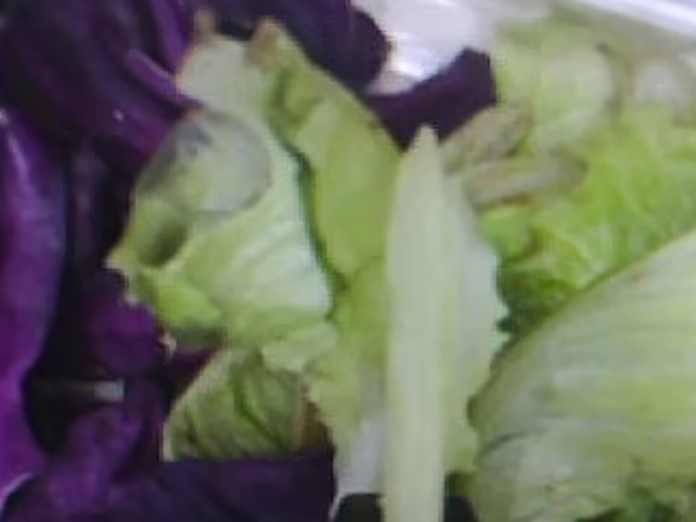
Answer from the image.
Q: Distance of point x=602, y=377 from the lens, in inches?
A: 4.6 in.
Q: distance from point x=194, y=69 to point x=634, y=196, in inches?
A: 2.1 in.
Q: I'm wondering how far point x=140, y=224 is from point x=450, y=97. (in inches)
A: 1.6 in.
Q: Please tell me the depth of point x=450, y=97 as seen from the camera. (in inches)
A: 5.2 in.
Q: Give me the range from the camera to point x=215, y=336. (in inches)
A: 4.9 in.
